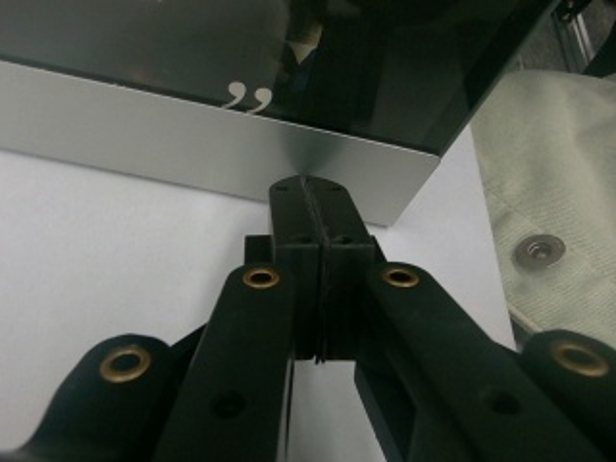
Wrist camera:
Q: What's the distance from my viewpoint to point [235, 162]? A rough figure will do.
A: Roughly 13 centimeters
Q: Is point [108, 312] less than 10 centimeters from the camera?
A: Nope
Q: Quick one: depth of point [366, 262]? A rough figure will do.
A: Roughly 9 centimeters
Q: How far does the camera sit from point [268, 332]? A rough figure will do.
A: Roughly 6 centimeters
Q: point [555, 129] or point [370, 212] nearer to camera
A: Point [370, 212]
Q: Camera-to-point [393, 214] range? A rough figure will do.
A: Roughly 15 centimeters
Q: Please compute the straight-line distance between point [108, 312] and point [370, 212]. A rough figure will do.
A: Roughly 9 centimeters
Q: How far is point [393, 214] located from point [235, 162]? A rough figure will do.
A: Roughly 6 centimeters
